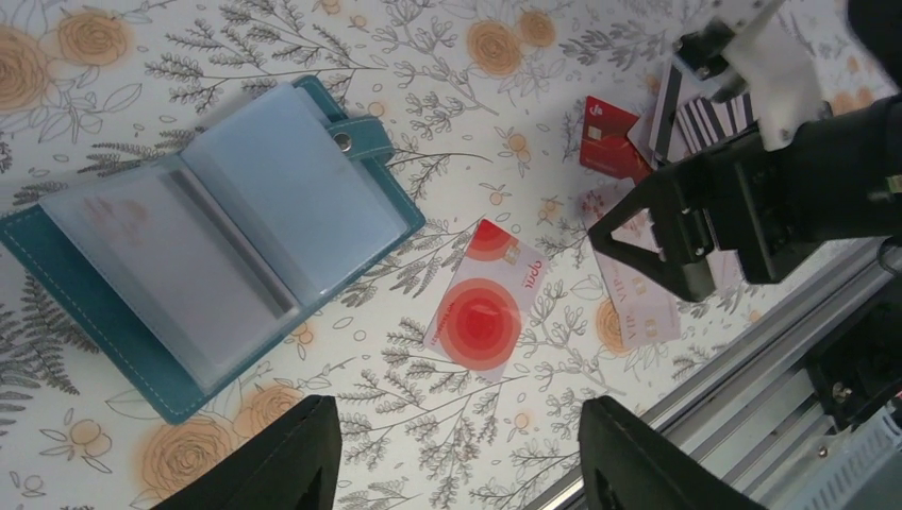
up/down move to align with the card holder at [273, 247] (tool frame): Down 2.1 centimeters
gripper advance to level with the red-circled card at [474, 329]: 15.6 centimeters
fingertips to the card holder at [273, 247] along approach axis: 13.3 centimeters
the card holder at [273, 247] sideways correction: Left 9.2 centimeters
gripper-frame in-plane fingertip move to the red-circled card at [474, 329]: Right 0.9 centimeters, down 8.4 centimeters
